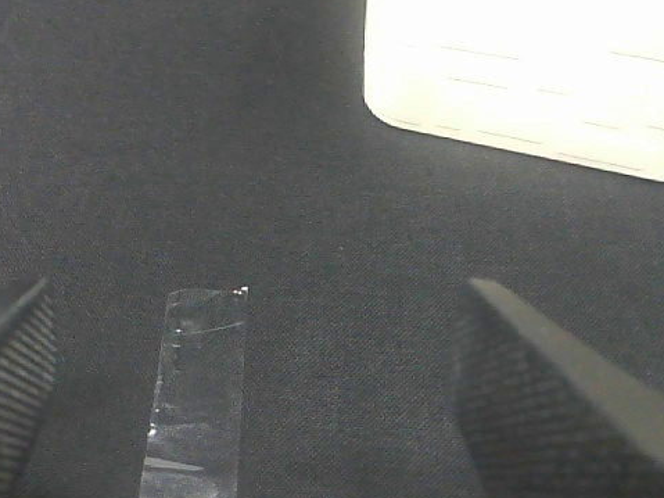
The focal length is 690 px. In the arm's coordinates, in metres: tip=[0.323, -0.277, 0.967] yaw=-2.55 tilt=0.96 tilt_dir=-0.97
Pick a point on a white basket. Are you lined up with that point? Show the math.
White basket: pixel (530, 20)
Going straight down, the gripper lands: below the image
Gap right in the image ≈ 0.146 m
Gap up in the image ≈ 0.214 m
Image right, in the arm's axes = (cos(yaw), sin(yaw)) = (cos(-2.55), sin(-2.55)) = (-0.830, -0.558)
Image up, in the arm's axes = (-sin(yaw), cos(yaw)) = (0.558, -0.830)
Move = gap right × image right + gap up × image up = 0.146 × (-0.830, -0.558) + 0.214 × (0.558, -0.830) = (-0.002, -0.259) m
Goal = tip + move = (0.323, -0.277) + (-0.002, -0.259) = (0.321, -0.536) m
Distance to move = √((-0.002)² + (-0.259)²) = 0.259 m
Lined up (within 0.02 m)? 0.259 ≥ 0.02, so no
